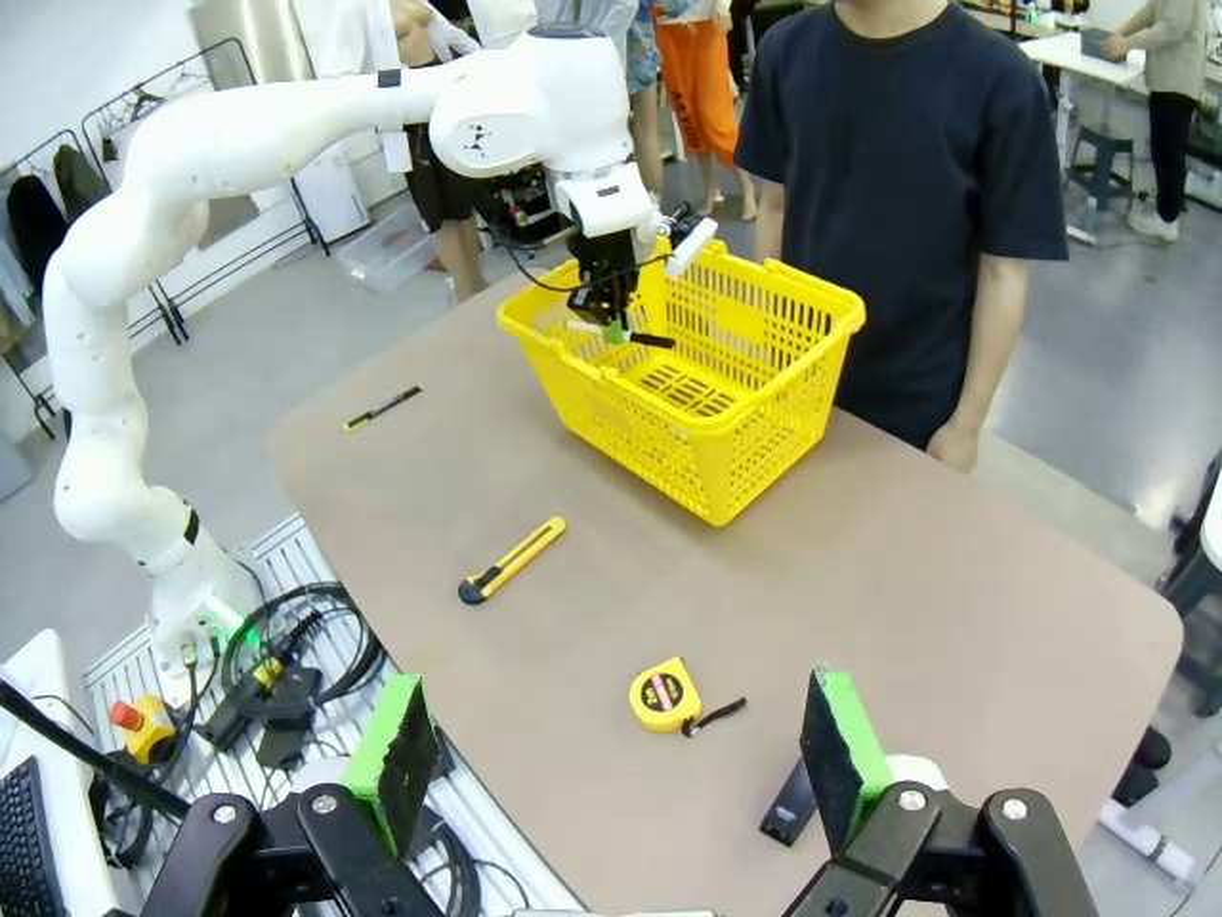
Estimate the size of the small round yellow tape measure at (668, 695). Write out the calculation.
True span ≈ 5.8 cm
Edges: (634, 713), (692, 684)
Apparent span = √((692 - 634)² + (713 - 684)²) = 65 px
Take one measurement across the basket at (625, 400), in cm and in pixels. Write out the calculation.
True span ≈ 27.6 cm
Edges: (606, 454), (736, 259)
Apparent span = √((736 - 606)² + (454 - 259)²) = 234 px
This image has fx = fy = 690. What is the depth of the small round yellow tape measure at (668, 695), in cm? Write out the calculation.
Distance = focal length · true span / apparent span = 690 · 5.8 / 65 = 61.6 cm
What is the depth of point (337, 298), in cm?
337.1
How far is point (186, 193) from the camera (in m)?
0.549
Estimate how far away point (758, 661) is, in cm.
62.6
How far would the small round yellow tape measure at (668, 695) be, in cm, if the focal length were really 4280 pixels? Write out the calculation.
Distance = focal length · true span / apparent span = 4280 · 5.8 / 65 = 381.9 cm
